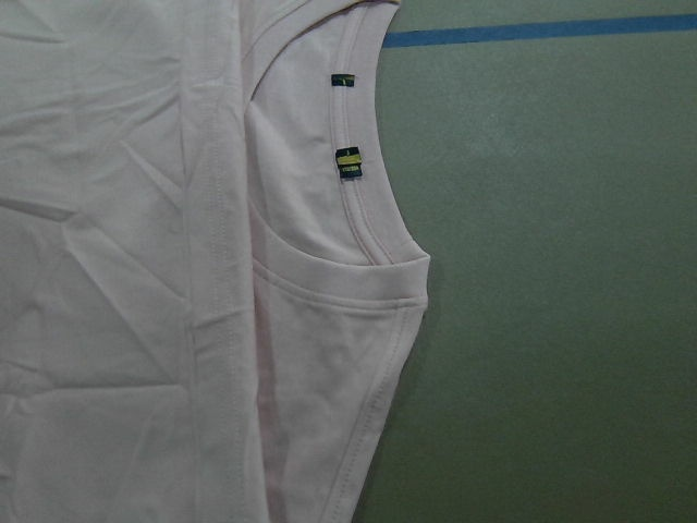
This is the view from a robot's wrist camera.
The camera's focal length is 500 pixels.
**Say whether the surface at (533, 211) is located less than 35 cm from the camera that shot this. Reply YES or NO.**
YES.

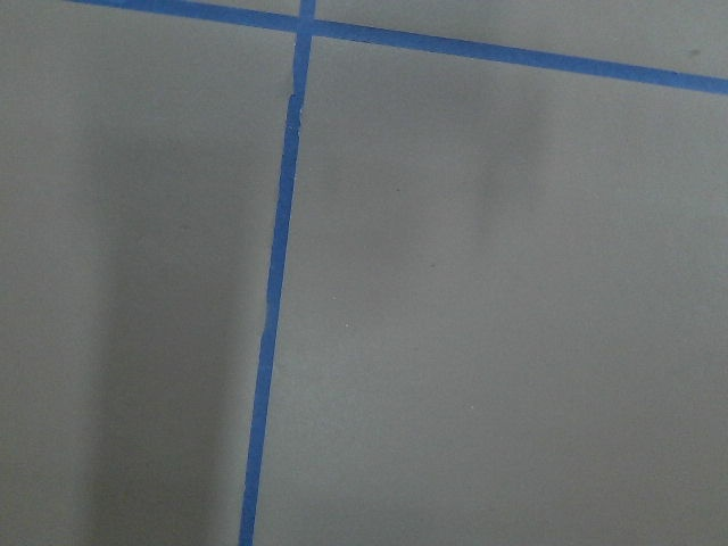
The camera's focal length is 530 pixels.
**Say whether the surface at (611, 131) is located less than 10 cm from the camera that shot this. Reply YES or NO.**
NO.

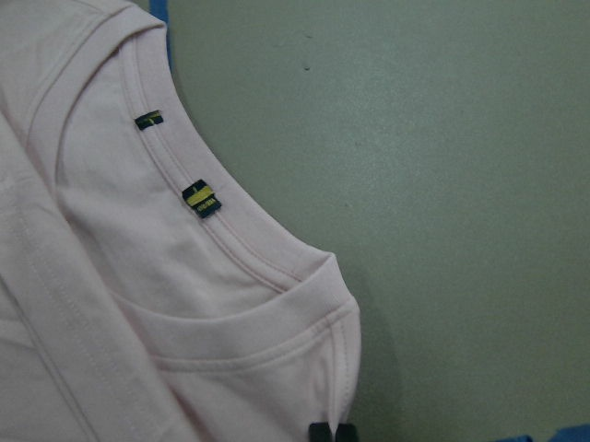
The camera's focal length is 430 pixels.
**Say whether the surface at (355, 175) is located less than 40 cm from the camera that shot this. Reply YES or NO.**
YES.

